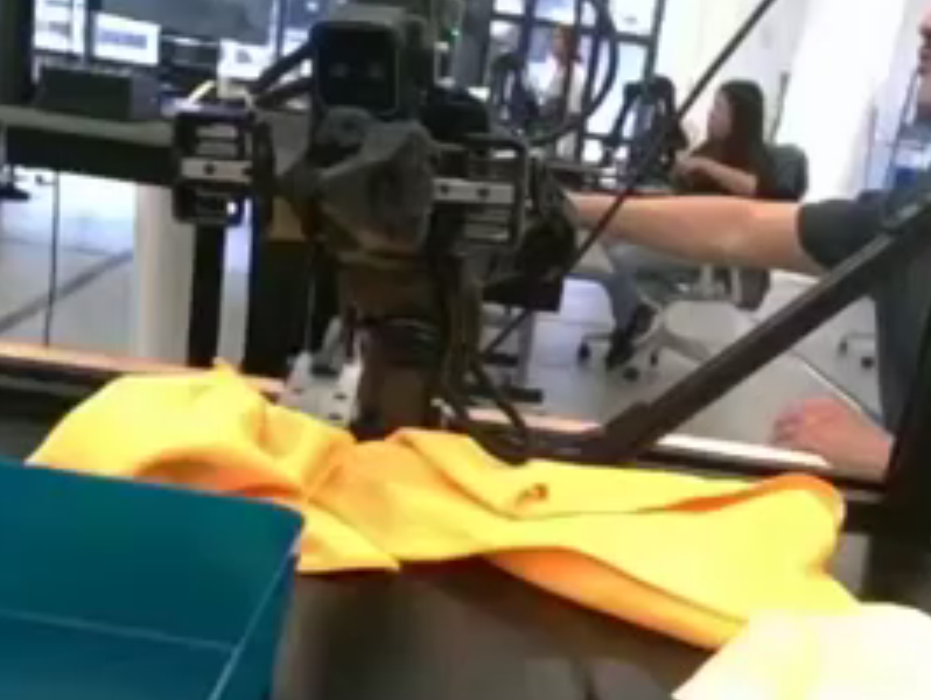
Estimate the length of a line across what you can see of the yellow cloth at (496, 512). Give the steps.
True span ≈ 42.0 cm
Endpoints: (52, 431), (827, 574)
Span in pixels = √((827 - 52)² + (574 - 431)²) = 788 px
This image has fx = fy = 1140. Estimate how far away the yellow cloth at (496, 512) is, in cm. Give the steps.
Depth = focal length × true span / span in pixels = 1140 × 42.0 / 788 = 60.8 cm
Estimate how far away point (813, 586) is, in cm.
61.4
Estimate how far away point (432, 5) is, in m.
0.623
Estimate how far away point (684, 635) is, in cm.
56.1
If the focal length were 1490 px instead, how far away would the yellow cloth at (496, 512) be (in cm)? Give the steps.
Depth = focal length × true span / span in pixels = 1490 × 42.0 / 788 = 79.4 cm
